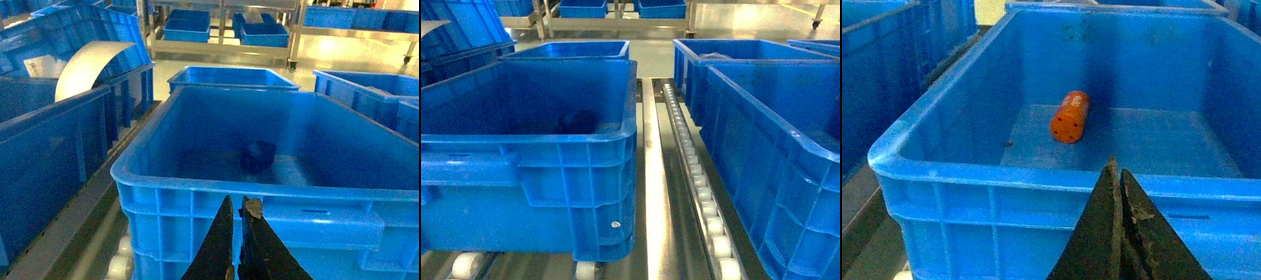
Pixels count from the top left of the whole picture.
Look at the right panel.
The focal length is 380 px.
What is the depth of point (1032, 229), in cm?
18.8
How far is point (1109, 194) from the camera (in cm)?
8.5
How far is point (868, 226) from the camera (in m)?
0.362
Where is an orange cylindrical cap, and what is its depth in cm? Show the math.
Location: (1071, 115)
Edge pixels: (1056, 113), (1086, 119)
Size in pixels = √((1086 - 1056)² + (119 - 113)²) = 31 px
Real size ≈ 4.1 cm
Depth = focal length × real size / size in pixels = 380 × 4.1 / 31 = 50.3 cm
